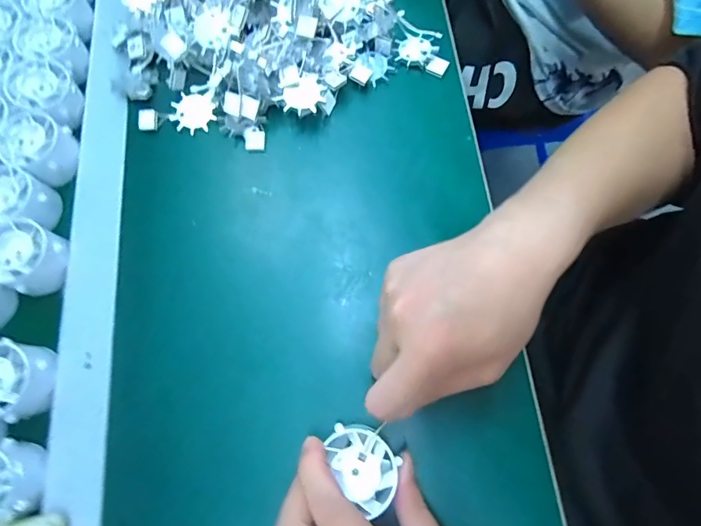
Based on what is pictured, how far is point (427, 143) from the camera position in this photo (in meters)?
0.362

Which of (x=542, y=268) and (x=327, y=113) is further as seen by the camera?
(x=327, y=113)

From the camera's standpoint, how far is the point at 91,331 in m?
0.313

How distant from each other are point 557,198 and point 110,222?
0.333 meters

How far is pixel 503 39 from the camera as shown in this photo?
1.727ft

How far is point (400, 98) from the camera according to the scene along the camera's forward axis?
369mm

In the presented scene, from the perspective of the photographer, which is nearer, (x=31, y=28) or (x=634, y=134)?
(x=634, y=134)

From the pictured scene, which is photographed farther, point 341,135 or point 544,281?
point 341,135

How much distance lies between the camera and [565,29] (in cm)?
51.1

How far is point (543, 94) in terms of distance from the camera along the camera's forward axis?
22.45 inches

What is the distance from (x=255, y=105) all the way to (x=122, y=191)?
130 mm

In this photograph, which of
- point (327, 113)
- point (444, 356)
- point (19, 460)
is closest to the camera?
point (444, 356)

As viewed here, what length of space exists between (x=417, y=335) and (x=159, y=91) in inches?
12.18

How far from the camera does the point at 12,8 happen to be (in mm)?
375

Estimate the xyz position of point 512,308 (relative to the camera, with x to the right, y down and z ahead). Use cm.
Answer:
(9.3, 2.6, 23.8)

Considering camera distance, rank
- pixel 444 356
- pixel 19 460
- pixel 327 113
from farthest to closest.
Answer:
pixel 327 113, pixel 19 460, pixel 444 356

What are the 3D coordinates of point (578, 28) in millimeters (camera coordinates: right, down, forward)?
(276, -284, 504)

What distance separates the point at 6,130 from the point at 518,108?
58.1 cm

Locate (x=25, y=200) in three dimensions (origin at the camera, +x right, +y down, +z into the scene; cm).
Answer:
(-24.9, -4.8, 32.0)

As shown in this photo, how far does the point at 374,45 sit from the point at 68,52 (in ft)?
0.884

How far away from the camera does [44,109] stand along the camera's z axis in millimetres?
344

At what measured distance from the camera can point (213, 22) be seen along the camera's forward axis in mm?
340

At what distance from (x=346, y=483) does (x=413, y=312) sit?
109 mm
